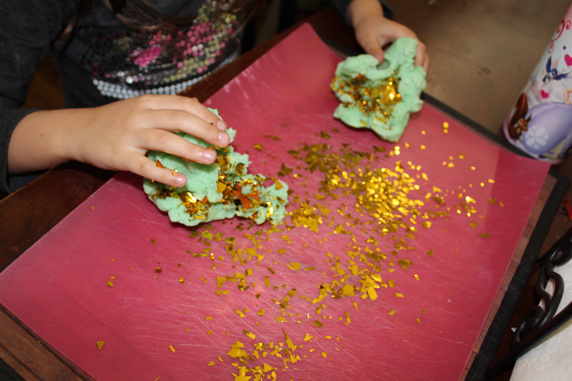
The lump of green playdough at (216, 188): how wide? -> 0.075 m.
